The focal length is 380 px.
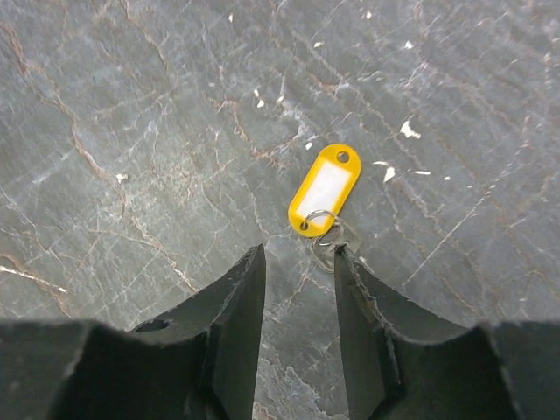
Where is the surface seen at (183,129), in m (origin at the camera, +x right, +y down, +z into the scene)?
(-0.046, -0.039, 0.184)

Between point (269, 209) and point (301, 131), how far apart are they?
4.2 cm

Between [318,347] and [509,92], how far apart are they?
16.5cm

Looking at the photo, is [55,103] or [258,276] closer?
[258,276]

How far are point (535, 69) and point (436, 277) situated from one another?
0.126m

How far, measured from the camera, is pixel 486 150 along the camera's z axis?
18.8 cm

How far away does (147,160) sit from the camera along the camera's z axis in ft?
0.595

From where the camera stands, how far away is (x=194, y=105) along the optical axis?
0.608ft

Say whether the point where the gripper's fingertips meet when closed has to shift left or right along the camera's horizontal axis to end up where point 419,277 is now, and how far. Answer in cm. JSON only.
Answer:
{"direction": "right", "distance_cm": 6.0}

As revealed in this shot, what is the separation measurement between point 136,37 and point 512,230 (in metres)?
0.210

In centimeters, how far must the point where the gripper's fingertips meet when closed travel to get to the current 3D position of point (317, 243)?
3.2

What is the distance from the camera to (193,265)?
0.580ft

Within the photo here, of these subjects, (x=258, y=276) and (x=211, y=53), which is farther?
(x=211, y=53)

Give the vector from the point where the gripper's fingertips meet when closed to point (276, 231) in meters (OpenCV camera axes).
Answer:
(-0.009, -0.007, 0.030)

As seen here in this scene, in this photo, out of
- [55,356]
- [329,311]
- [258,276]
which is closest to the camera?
[55,356]

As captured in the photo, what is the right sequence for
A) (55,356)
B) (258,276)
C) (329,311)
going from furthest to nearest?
(329,311)
(258,276)
(55,356)

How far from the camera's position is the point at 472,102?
7.52 inches

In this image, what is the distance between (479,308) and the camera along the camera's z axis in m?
0.179

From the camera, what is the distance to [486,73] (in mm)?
193

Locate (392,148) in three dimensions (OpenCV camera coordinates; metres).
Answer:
(0.057, -0.031, 0.187)

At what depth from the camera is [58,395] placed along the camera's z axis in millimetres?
31

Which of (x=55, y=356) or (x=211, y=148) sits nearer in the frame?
(x=55, y=356)

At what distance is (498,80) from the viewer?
7.60 inches

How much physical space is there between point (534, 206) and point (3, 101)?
263 mm

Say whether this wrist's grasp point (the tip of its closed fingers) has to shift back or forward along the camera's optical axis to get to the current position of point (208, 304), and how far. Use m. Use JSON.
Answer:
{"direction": "back", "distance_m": 0.060}

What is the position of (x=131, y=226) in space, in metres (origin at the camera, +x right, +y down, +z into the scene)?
(-0.068, 0.007, 0.178)
